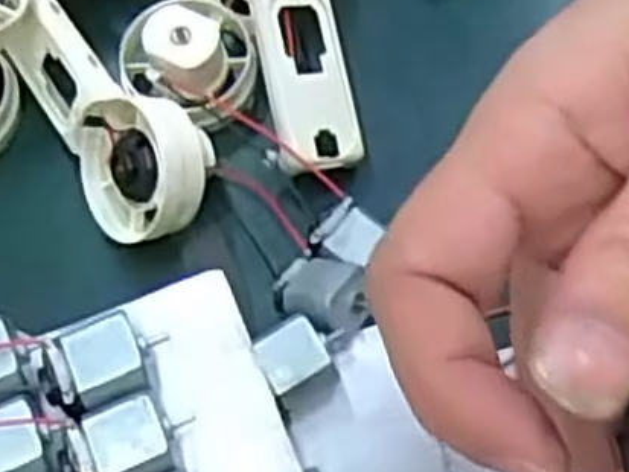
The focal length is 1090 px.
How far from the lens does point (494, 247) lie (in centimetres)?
18.7

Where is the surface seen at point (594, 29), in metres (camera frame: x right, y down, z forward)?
(0.050, -0.037, 0.189)

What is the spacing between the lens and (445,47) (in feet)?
1.11

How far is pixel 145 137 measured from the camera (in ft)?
0.97

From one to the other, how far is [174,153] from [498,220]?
131 mm

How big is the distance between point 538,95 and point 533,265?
33 mm

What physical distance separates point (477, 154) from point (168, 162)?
0.410 feet

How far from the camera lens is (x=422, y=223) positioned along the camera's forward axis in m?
0.19

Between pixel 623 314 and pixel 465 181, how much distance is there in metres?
0.04

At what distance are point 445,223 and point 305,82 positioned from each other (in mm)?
130

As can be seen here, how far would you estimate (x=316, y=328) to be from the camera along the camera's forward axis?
278 mm

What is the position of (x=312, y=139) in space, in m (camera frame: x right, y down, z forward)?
(0.000, -0.027, 0.306)

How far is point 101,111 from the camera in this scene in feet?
1.00

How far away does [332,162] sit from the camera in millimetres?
307

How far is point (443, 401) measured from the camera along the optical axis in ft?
0.58

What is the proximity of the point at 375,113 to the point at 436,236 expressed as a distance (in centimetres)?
14.4

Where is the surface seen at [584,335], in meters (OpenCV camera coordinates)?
(0.043, 0.016, 0.173)

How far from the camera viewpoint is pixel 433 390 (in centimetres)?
17.8
